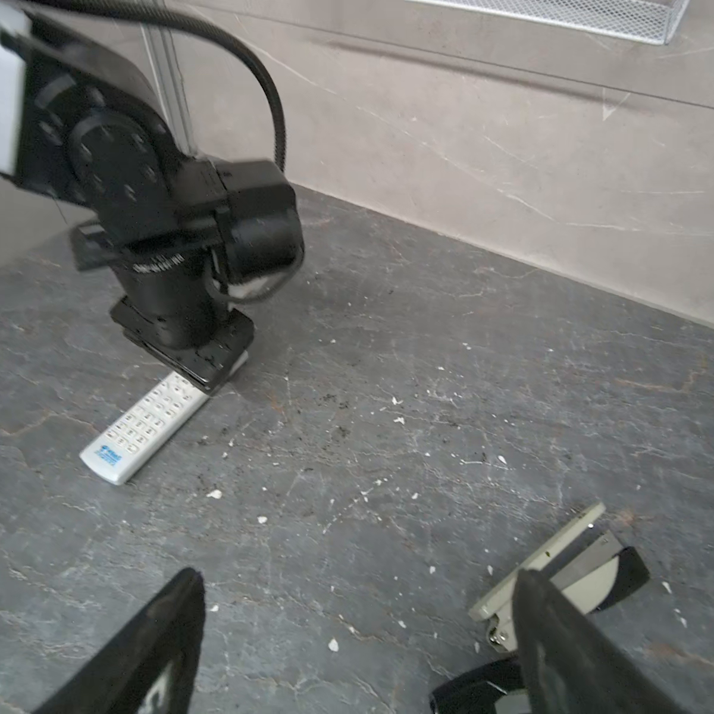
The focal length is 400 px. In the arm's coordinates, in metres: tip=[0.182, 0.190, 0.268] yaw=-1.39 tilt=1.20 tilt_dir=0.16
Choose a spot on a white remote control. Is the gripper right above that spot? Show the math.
White remote control: at (121, 450)
Where the gripper would land: (337, 692)
Offset right in the picture ≈ -0.210 m
Offset up in the picture ≈ 0.171 m
Picture right, in the arm's axes = (cos(yaw), sin(yaw)) = (cos(-1.39), sin(-1.39)) = (0.180, -0.984)
Picture up, in the arm's axes = (-sin(yaw), cos(yaw)) = (0.984, 0.180)
Move = offset right × picture right + offset up × picture up = -0.210 × (0.180, -0.984) + 0.171 × (0.984, 0.180) = (0.130, 0.237) m
Target = tip + move = (0.182, 0.190) + (0.130, 0.237) = (0.312, 0.427) m
Length of the move = √(0.130² + 0.237²) = 0.270 m
Lined up (within 0.02 m)? 0.270 ≥ 0.02, so no
